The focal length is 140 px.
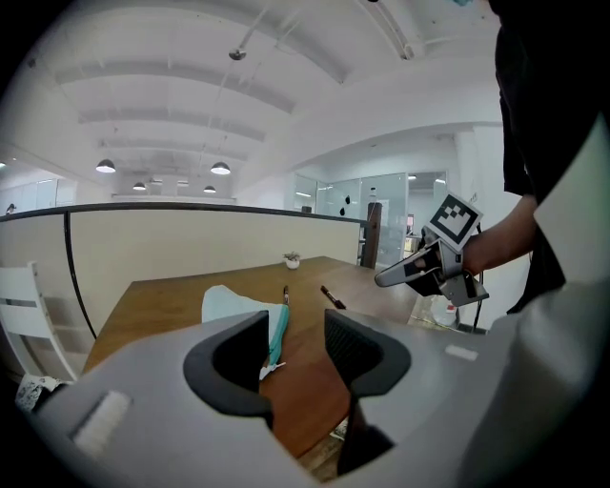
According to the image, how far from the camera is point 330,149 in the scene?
2260mm

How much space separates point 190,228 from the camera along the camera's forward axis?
454mm

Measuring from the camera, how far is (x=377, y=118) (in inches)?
61.85

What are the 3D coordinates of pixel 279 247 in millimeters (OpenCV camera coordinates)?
(-114, 30, 728)

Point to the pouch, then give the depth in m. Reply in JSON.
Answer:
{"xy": [234, 306], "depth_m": 0.265}

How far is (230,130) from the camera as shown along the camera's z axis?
10.197 ft

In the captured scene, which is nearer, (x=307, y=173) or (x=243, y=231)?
(x=243, y=231)

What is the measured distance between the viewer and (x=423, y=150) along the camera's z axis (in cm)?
241.7

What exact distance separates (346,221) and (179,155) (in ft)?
18.148

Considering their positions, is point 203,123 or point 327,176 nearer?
point 203,123

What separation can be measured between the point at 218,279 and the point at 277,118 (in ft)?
13.758

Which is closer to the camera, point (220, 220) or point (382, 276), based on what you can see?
point (382, 276)

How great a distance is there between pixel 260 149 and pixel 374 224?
4201 millimetres

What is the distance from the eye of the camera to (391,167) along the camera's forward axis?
3.075 meters

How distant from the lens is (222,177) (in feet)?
16.511

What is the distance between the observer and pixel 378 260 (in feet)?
11.579

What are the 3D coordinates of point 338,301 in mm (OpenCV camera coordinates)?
(105, 173, 386)

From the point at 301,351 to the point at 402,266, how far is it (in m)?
0.224
